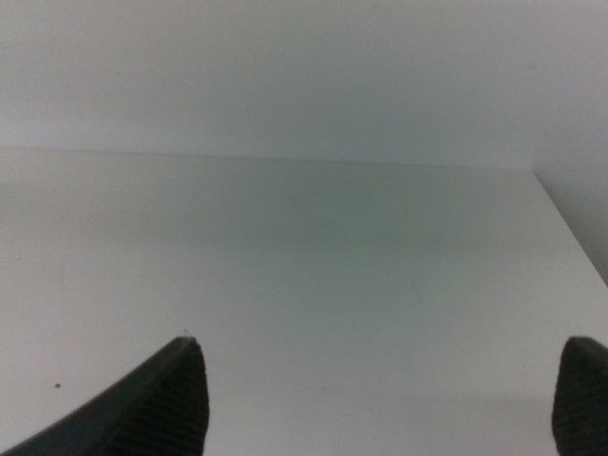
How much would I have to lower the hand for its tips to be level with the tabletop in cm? 15.7 centimetres
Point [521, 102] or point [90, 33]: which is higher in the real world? point [90, 33]
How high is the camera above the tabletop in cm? 24.2 centimetres
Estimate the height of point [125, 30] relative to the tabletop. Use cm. 13.5 centimetres
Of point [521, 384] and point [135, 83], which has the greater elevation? point [135, 83]
